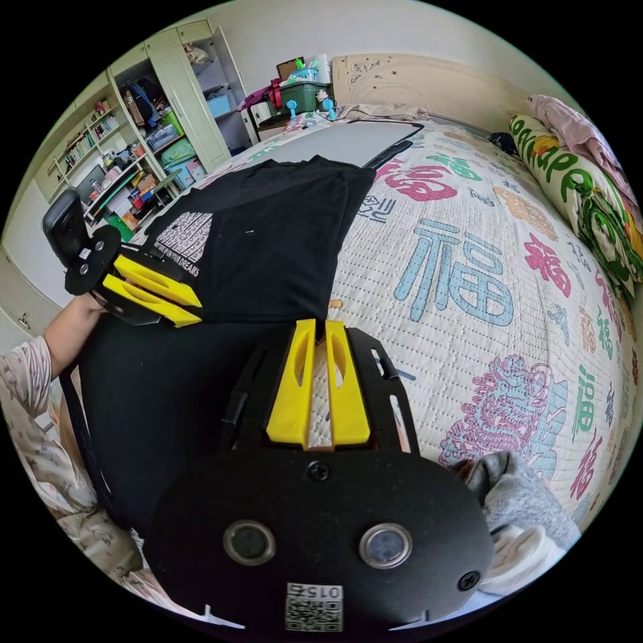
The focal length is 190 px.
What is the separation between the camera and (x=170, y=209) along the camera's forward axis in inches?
36.22

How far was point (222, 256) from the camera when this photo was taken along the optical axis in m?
0.45

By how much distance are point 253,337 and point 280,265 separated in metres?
0.17

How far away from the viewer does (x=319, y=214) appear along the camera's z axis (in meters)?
0.45

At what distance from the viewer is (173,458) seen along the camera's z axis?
26.7 cm

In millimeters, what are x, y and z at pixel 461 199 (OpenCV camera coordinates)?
(486, -429, 447)

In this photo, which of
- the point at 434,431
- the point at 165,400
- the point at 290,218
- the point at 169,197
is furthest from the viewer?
the point at 169,197

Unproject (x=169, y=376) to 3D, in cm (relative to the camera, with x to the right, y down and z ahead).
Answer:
(-33.4, 11.4, 33.7)

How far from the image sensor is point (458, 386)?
256mm

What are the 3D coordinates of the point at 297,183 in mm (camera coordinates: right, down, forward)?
(-76, -498, 553)

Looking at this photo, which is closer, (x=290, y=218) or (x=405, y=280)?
(x=405, y=280)

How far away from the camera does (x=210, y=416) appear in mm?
297

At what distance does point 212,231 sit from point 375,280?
54.7cm

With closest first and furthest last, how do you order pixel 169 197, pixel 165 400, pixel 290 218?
pixel 165 400
pixel 290 218
pixel 169 197

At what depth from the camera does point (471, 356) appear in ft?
0.89

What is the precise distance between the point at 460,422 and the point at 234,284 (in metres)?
0.52

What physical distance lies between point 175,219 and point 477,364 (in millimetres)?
1311

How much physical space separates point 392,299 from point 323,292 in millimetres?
133

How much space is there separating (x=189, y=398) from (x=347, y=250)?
467 mm

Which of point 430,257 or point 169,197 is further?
point 169,197

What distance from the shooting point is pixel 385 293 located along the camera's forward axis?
0.35 m

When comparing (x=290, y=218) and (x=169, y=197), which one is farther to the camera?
(x=169, y=197)

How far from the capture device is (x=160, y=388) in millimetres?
330
